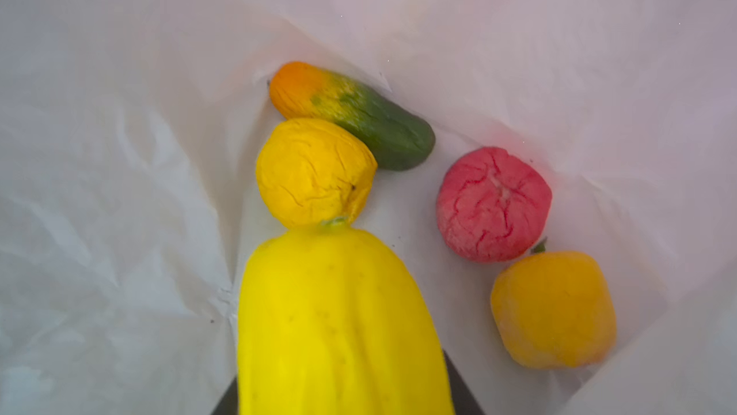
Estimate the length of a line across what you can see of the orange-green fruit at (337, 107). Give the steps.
Actual size ≈ 12.5 cm
Edges: (276, 74), (428, 156)
Size in the image = √((428 - 276)² + (156 - 74)²) = 173 px
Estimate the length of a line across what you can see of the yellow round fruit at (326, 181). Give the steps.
Actual size ≈ 7.4 cm
Edges: (257, 156), (368, 197)
Size in the image = √((368 - 257)² + (197 - 156)²) = 118 px
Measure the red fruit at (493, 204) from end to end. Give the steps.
Actual size ≈ 6.9 cm
Edges: (470, 260), (514, 155)
Size in the image = √((514 - 470)² + (260 - 155)²) = 114 px
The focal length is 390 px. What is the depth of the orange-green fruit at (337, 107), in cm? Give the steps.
Depth = focal length × actual size / size in the image = 390 × 12.5 / 173 = 28.2 cm
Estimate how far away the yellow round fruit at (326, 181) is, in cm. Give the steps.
Depth = focal length × actual size / size in the image = 390 × 7.4 / 118 = 24.5 cm
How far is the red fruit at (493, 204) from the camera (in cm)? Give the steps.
Depth = focal length × actual size / size in the image = 390 × 6.9 / 114 = 23.6 cm
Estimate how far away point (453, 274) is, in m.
0.270
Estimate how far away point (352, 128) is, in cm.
26.5
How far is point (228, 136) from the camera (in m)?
0.295
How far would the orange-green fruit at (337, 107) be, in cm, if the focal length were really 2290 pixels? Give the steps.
Depth = focal length × actual size / size in the image = 2290 × 12.5 / 173 = 165.5 cm
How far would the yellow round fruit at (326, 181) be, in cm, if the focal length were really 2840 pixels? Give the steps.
Depth = focal length × actual size / size in the image = 2840 × 7.4 / 118 = 178.1 cm
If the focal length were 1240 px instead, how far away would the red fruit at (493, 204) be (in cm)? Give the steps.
Depth = focal length × actual size / size in the image = 1240 × 6.9 / 114 = 75.1 cm
